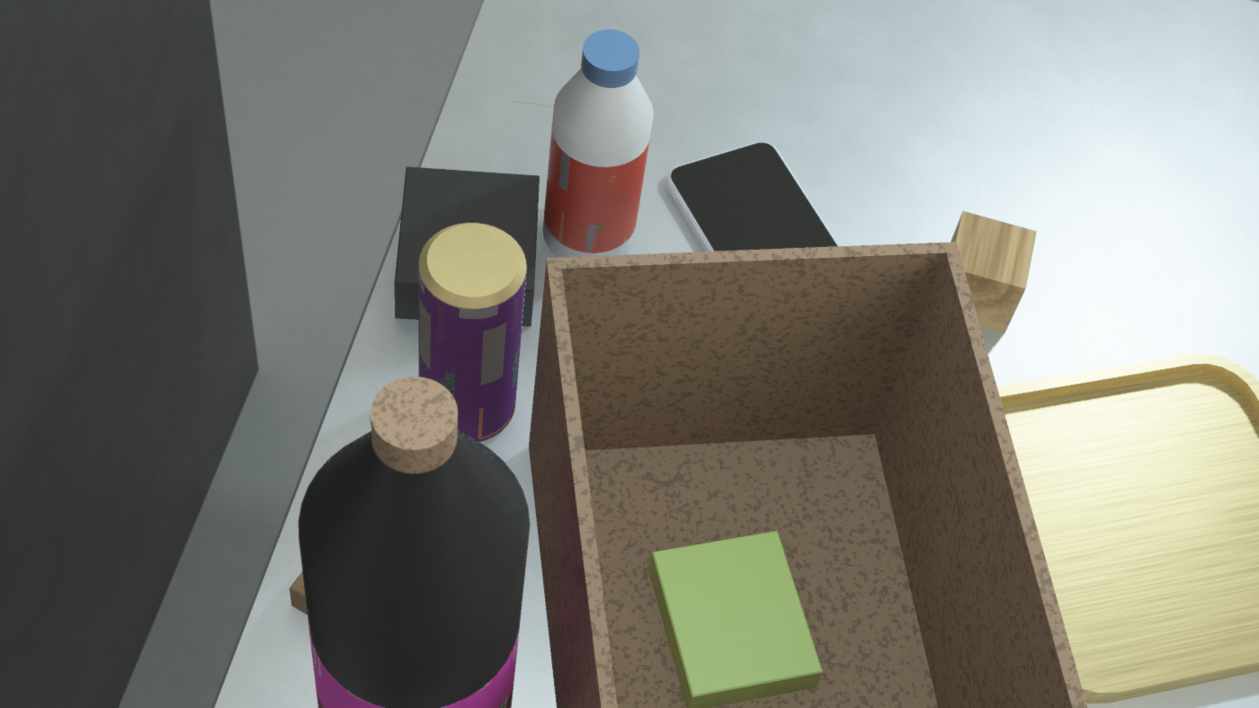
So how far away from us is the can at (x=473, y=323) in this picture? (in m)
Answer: 0.880 m
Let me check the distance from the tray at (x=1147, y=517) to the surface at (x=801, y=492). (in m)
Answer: 0.193 m
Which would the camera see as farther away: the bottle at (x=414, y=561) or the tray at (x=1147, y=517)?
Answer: the tray
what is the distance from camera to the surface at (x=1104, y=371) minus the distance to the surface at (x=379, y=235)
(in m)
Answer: -1.024 m
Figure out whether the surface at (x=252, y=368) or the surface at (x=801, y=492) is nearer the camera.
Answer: the surface at (x=801, y=492)
